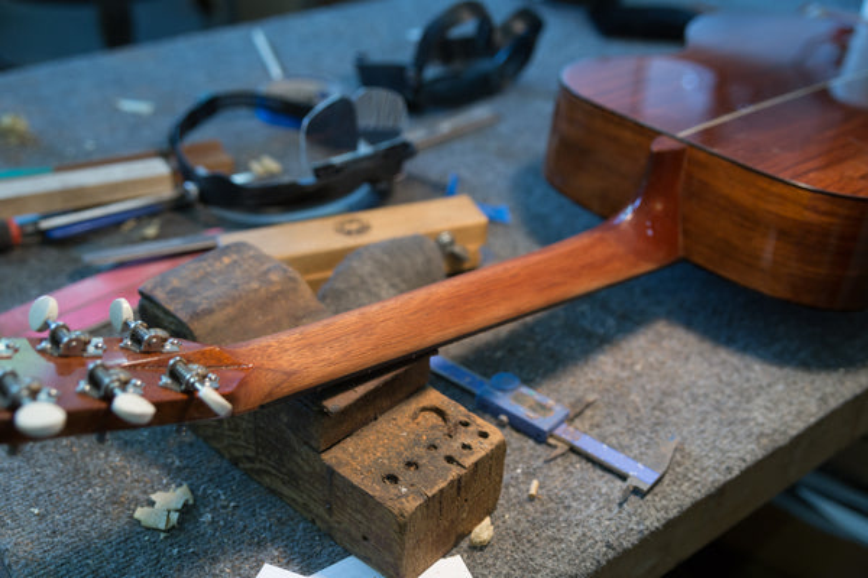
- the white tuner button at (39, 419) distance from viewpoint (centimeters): 44
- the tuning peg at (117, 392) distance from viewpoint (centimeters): 47
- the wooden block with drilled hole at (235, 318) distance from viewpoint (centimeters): 60
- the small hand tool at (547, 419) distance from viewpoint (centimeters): 65
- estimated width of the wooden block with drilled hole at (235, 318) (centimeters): 9
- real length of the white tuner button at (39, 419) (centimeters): 2
